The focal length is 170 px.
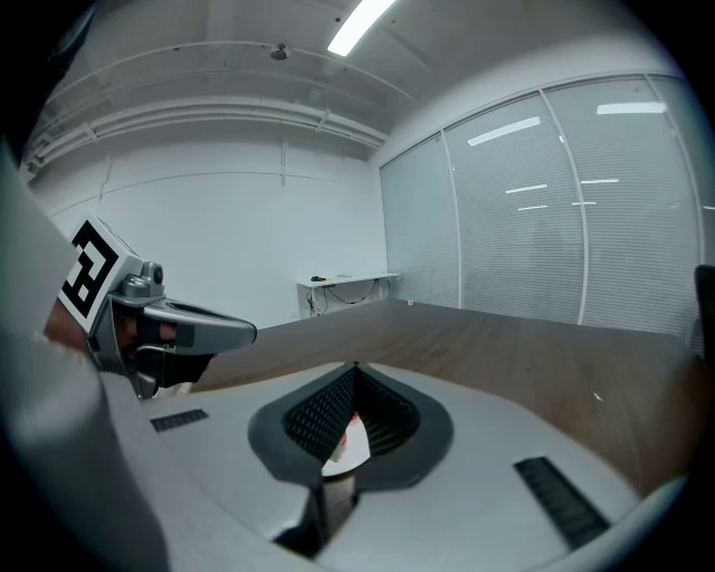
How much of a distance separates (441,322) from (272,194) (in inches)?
85.52

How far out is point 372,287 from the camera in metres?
2.23

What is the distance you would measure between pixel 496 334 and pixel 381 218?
2219 mm

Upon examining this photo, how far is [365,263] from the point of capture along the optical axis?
2.41m

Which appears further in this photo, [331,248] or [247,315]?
[331,248]

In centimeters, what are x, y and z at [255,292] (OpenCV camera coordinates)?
(-119.1, 11.2, 175.6)

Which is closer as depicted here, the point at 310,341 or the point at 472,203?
the point at 310,341

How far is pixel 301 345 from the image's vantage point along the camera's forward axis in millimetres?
401

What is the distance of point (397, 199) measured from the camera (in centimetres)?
203.2

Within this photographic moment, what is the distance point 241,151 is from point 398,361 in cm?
263.8

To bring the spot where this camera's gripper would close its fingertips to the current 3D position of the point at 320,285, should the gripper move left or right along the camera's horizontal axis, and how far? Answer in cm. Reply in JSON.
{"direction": "left", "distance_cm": 37.8}

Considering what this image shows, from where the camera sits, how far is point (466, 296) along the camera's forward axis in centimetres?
147.0

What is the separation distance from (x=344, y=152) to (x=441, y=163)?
148.0 centimetres

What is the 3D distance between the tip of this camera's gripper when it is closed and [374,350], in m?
0.28

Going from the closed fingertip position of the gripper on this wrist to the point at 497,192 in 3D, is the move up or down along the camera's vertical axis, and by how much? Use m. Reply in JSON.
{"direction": "up", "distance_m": 0.802}

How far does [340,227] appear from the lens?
220.2cm

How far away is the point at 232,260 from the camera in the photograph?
5.314 feet

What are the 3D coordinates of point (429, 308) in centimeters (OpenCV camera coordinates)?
(27.7, 10.4, 63.0)

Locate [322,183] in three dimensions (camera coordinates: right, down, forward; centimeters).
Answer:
(-49.2, -132.2, 204.4)

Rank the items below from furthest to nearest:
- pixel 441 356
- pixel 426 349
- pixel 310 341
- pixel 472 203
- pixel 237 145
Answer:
pixel 237 145
pixel 472 203
pixel 310 341
pixel 426 349
pixel 441 356

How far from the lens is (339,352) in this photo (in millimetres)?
365

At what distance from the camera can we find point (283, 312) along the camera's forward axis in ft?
6.29

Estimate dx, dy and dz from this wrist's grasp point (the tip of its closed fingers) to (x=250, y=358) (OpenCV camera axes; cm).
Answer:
(-24.4, 12.2, 22.6)

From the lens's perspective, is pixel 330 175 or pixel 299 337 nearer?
pixel 299 337

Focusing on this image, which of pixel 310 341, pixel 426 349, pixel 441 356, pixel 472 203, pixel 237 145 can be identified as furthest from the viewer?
pixel 237 145

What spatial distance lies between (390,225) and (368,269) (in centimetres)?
70.5

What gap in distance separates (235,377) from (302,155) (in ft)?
8.32
